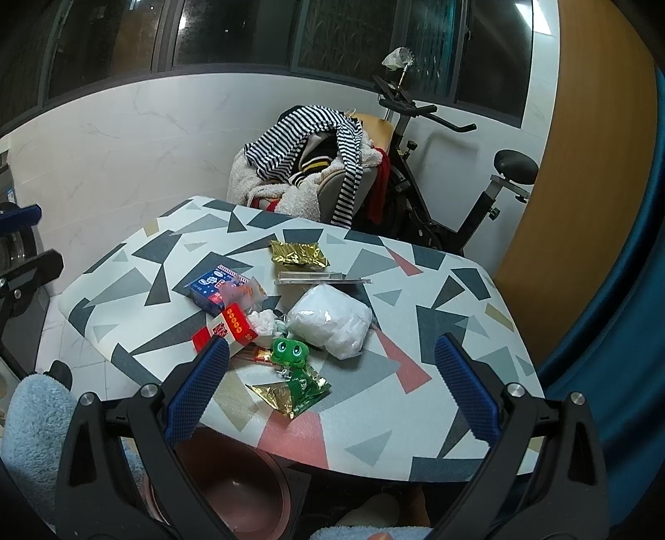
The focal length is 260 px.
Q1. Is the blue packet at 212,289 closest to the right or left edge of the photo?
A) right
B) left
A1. B) left

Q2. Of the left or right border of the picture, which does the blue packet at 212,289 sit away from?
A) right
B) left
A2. A) right

